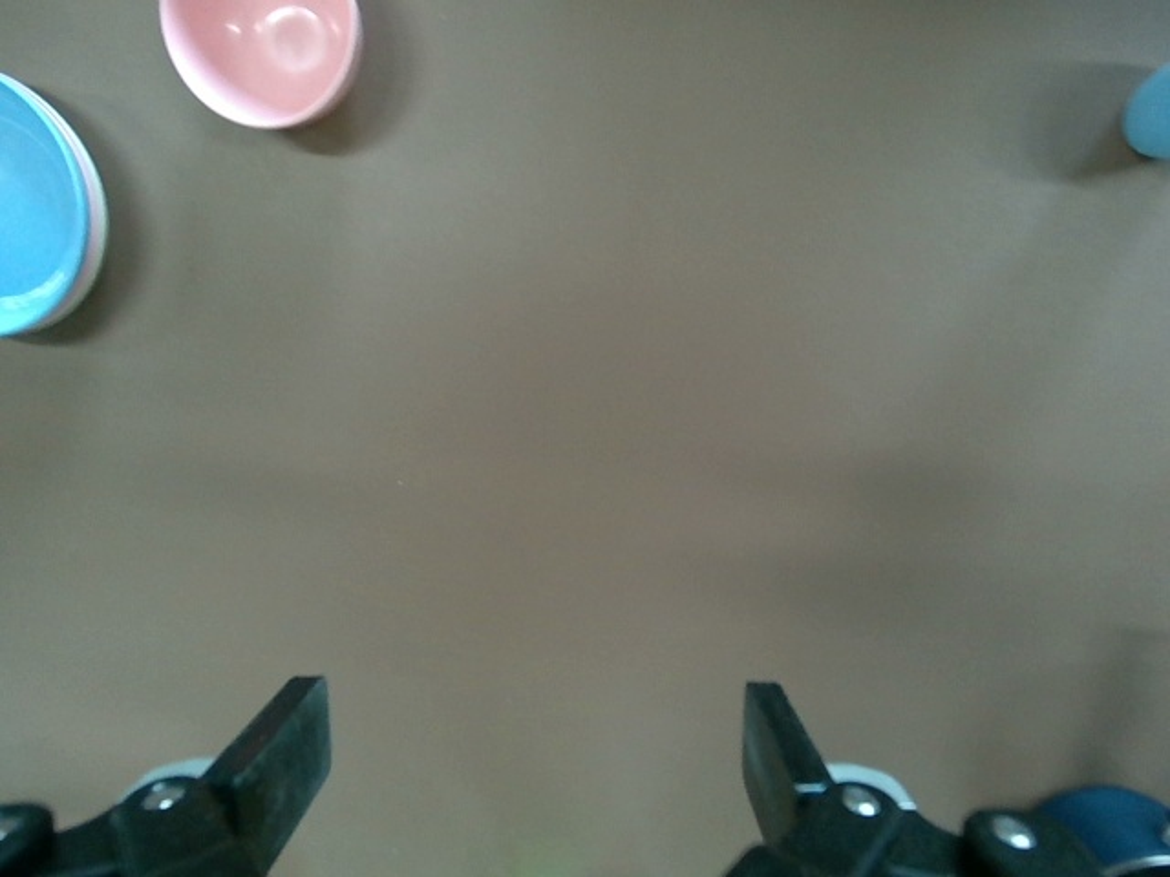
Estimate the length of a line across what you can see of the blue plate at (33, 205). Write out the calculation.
Actual span ≈ 16.1 cm
Edge pixels: (53, 108), (53, 324)
Span in the image = 324 - 108 = 216 px
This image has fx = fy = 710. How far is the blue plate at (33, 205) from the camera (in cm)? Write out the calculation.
Depth = focal length · actual span / span in the image = 710 · 16.1 / 216 = 52.9 cm
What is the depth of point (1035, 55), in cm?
49.2
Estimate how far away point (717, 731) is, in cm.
62.5
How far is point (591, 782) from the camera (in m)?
0.646
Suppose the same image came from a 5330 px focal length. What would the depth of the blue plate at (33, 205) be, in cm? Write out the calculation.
Depth = focal length · actual span / span in the image = 5330 · 16.1 / 216 = 397.3 cm
